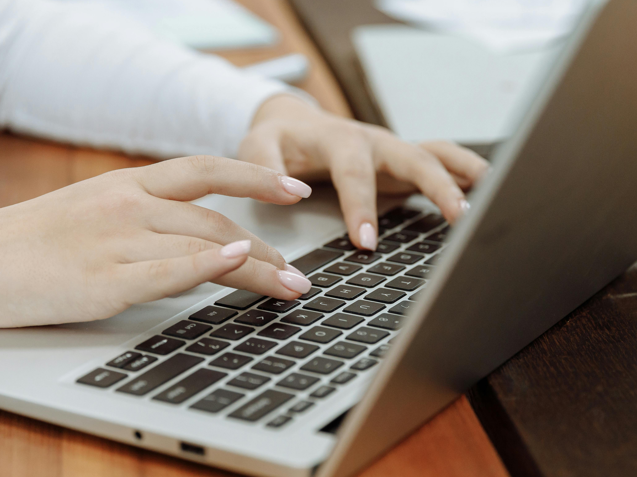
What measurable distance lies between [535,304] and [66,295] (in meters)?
0.24

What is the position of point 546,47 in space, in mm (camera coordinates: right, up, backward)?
(259, 218, -976)

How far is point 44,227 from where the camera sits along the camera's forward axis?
17.9 inches

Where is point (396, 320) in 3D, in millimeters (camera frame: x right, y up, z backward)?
(42, -44, -450)

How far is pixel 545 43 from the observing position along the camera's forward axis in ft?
3.22

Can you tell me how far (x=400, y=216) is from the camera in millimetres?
613

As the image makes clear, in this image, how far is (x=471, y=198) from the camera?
1.22 feet

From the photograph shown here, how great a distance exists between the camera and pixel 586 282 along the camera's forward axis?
1.55 ft

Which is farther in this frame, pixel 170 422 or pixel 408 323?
pixel 170 422

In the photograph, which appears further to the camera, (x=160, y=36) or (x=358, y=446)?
(x=160, y=36)

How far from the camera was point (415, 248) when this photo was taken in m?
0.56

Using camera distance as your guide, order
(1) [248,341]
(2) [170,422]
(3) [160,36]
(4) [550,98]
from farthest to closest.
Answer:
(3) [160,36] → (1) [248,341] → (2) [170,422] → (4) [550,98]

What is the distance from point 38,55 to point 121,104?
0.37ft

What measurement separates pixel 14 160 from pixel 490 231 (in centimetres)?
54

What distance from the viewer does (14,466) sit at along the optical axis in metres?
0.36

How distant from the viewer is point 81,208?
0.46 metres

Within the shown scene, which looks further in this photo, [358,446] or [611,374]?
[611,374]

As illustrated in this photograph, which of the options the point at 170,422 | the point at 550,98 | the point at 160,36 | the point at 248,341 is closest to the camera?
the point at 550,98

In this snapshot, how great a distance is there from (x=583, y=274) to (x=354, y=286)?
0.12m

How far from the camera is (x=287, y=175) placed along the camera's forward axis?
60 cm

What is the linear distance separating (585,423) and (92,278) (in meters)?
0.25

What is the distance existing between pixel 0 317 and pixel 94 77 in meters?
0.40

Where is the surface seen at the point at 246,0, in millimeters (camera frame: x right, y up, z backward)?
(-102, 338, -1186)
